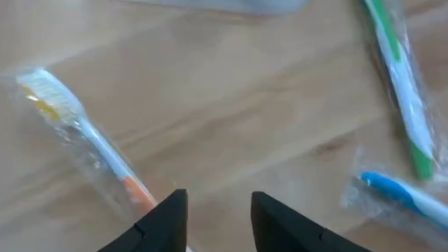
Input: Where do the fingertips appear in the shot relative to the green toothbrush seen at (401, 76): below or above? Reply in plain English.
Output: In the shot, the fingertips are below the green toothbrush seen at (401, 76).
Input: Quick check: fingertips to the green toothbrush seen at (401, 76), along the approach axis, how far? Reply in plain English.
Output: For the fingertips to be even with the green toothbrush seen at (401, 76), the arm must advance 5.3cm.
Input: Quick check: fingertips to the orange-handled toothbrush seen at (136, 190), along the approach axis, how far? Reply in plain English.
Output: For the fingertips to be even with the orange-handled toothbrush seen at (136, 190), the arm must advance 2.4cm.
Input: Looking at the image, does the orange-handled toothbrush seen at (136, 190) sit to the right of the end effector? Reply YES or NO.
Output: NO
